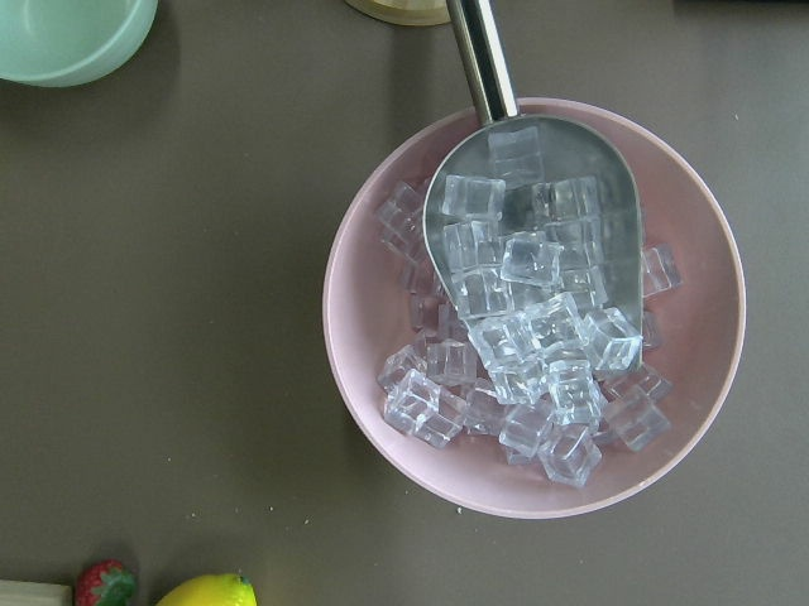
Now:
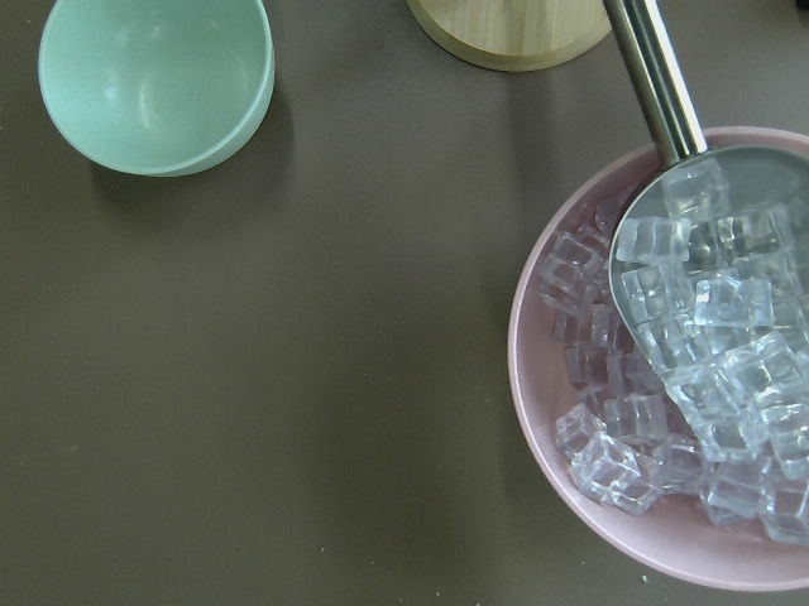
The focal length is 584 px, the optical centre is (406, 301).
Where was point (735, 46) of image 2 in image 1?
[610, 26]
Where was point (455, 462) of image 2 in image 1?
[302, 391]
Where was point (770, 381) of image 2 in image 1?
[554, 337]
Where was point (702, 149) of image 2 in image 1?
[511, 114]
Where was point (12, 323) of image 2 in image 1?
out of view
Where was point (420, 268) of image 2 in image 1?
[288, 205]
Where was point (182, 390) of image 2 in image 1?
[48, 298]
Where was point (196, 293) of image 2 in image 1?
[69, 205]
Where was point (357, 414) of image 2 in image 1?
[214, 338]
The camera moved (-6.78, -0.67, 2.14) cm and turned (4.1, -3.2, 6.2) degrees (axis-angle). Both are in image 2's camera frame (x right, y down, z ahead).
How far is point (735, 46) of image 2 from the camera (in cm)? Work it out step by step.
Match in image 1: (610, 26)
Lens distortion: small
Without the rotation = (610, 26) rotated by (-4.1, 3.2, -6.2) degrees = (612, 49)
Disparity in x = 612 − 735 = -123 px
Pixels from centre = 612 − 406 = 206 px
Depth = (focal length × move right − pixels from centre × move ahead) ÷ disparity = (584 × (-6.78) − 206 × 2.14) ÷ (-123) = (-3959.52 − 440.84) ÷ (-123) = -4400.36 ÷ (-123) = 35.8 cm
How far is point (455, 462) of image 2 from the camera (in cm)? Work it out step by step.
Match in image 1: (302, 391)
Lens distortion: small
Without the rotation = (302, 391) rotated by (-4.1, 3.2, -6.2) degrees = (347, 442)
Disparity in x = 347 − 455 = -108 px
Pixels from centre = 347 − 406 = -59 px
Depth = (focal length × move right − pixels from centre × move ahead) ÷ disparity = (584 × (-6.78) − (-59) × 2.14) ÷ (-108) = (-3959.52 − (-126.26)) ÷ (-108) = -3833.26 ÷ (-108) = 35.5 cm
